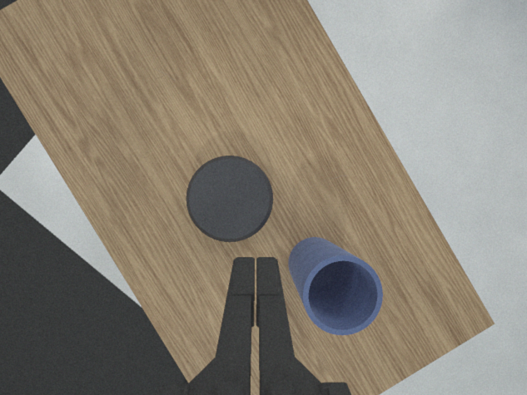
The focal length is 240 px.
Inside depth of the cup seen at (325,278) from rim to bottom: 8 cm
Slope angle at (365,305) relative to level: 90°
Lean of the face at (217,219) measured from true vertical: 90°
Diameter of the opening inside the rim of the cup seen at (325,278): 5 cm
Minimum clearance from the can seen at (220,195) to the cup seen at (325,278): 4 cm
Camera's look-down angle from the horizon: 88°
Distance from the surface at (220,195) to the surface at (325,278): 15 cm
